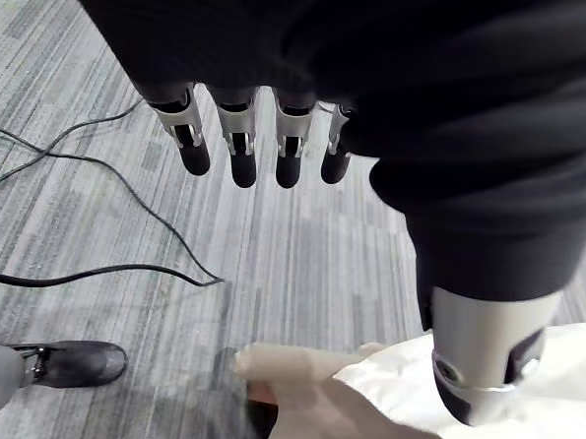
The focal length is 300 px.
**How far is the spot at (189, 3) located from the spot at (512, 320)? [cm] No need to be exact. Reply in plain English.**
Approximately 9 centimeters.

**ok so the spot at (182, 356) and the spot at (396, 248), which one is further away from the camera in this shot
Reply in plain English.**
the spot at (396, 248)

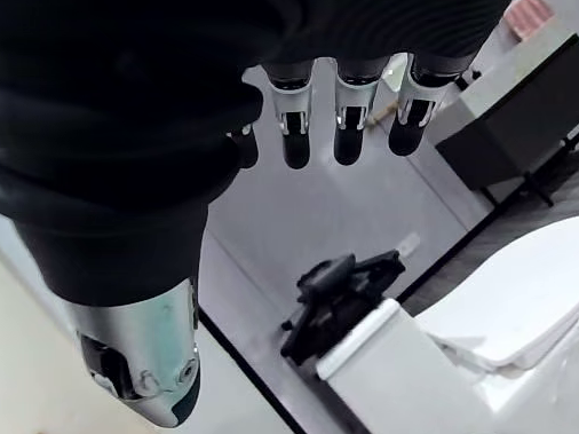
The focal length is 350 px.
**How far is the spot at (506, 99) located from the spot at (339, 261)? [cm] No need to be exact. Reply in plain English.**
Approximately 189 centimeters.

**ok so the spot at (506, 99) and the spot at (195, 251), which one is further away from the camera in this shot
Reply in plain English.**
the spot at (506, 99)

